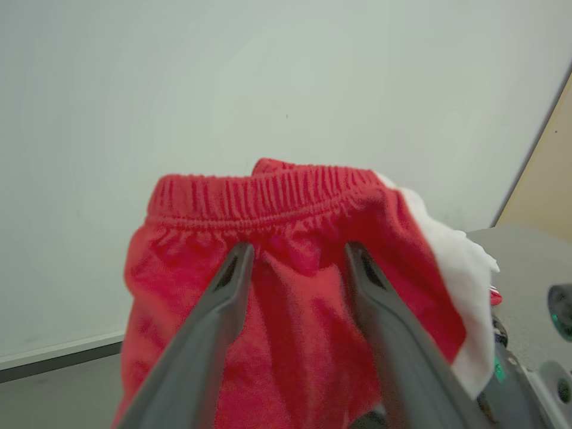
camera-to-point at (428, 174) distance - 107.1 cm.
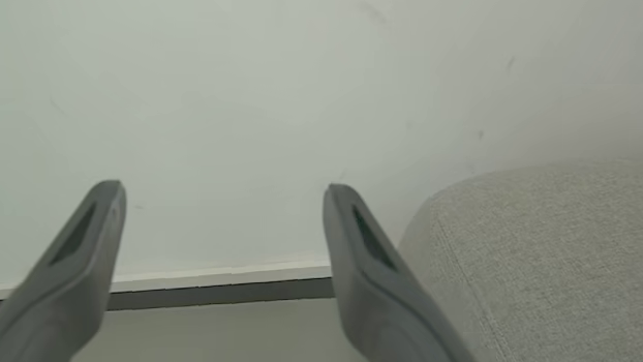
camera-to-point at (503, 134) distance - 71.4 cm.
